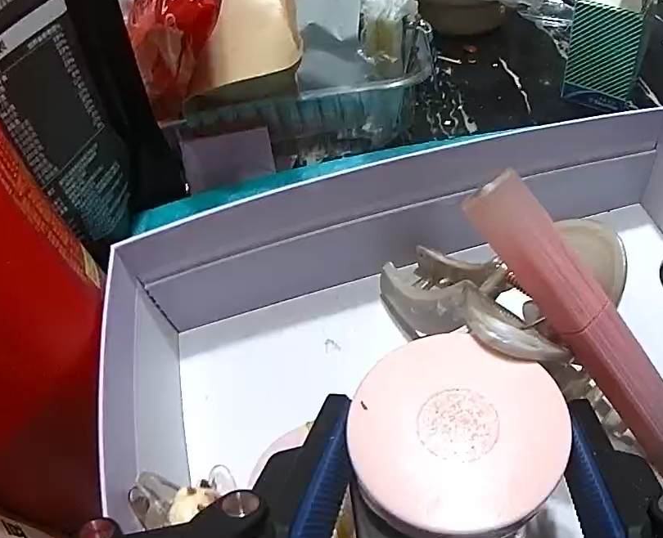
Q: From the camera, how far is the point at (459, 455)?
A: Around 3.8 inches
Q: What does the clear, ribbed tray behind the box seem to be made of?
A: Transparent plastic
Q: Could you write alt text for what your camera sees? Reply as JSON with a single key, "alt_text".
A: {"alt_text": "A gripper holds a container with a round pink lid over an open white box containing a hair clip and a slim pink tube."}
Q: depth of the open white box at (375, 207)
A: Around 7.0 inches
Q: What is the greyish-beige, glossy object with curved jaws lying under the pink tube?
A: A claw hair clip
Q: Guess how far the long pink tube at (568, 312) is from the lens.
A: Around 4.1 inches
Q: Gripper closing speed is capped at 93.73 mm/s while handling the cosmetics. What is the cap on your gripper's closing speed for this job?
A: 93.73 mm/s
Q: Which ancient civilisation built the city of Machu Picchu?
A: Machu Picchu was built by the Inca in the 15th century.
